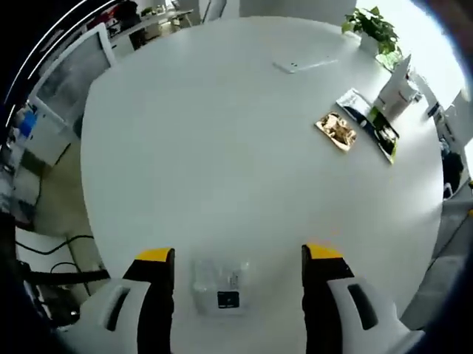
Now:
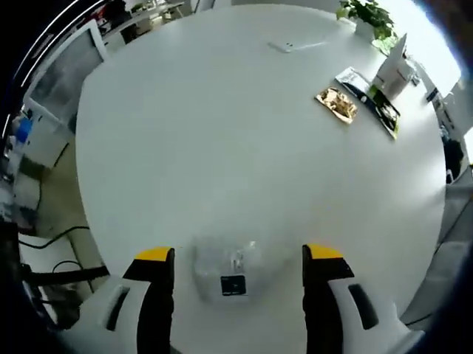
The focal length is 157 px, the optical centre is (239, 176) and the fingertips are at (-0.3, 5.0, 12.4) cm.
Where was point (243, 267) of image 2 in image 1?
[237, 284]
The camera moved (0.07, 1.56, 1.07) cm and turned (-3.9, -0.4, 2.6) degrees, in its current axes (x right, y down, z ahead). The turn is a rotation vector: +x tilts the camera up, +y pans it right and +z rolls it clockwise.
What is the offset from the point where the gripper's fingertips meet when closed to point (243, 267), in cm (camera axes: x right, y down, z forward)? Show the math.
Match in image 1: (237, 284)
Lens distortion: too large to triangulate
Depth by eye: about 12.0 cm
Right of the camera: about 0.3 cm
Down from the camera: about 7.9 cm
From the fingertips = (right, down, depth) - fingertips = (0.3, 7.9, 12.0) - (-0.3, 5.0, 12.4) = (0.6, 2.9, -0.4) cm
Would closing now pinch that exact spot? no
